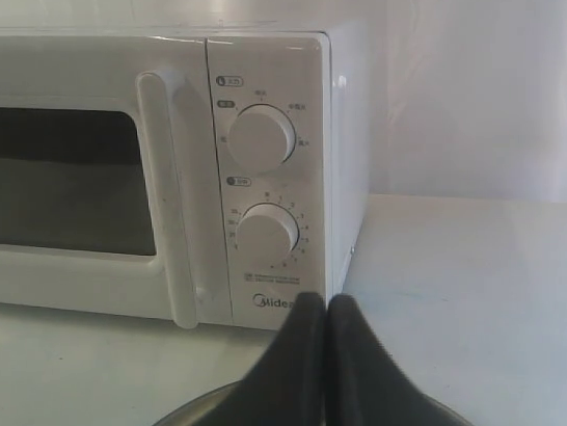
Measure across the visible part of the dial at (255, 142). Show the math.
Physical size ≈ 4.5 cm
Opposite edges: (235, 161), (286, 116)
Size in the image = √((286 - 235)² + (161 - 116)²) = 68 px
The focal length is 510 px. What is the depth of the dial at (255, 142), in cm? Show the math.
Depth = focal length × physical size / size in the image = 510 × 4.5 / 68 = 33.8 cm
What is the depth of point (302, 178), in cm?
33.5
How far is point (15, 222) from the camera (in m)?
0.415
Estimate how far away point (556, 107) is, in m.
0.603
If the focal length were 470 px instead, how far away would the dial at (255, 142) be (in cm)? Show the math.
Depth = focal length × physical size / size in the image = 470 × 4.5 / 68 = 31.1 cm
